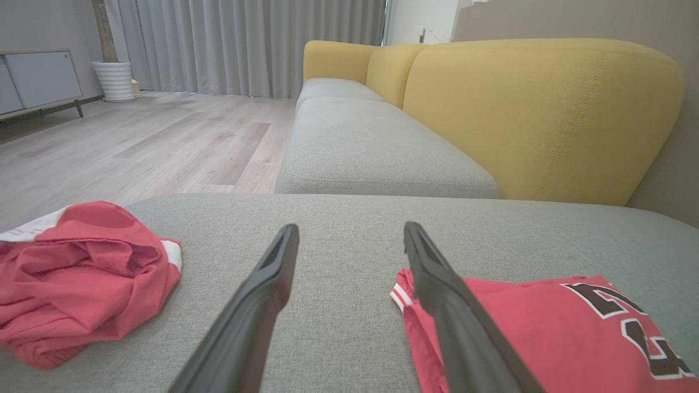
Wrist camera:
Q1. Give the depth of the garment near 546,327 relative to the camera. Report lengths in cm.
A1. 19.3 cm

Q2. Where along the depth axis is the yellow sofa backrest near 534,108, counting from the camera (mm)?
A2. 632 mm

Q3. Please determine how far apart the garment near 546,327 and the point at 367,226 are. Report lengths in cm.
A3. 21.6 cm

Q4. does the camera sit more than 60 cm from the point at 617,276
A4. no

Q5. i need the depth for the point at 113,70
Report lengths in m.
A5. 2.489 m

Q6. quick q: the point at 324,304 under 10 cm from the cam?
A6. no

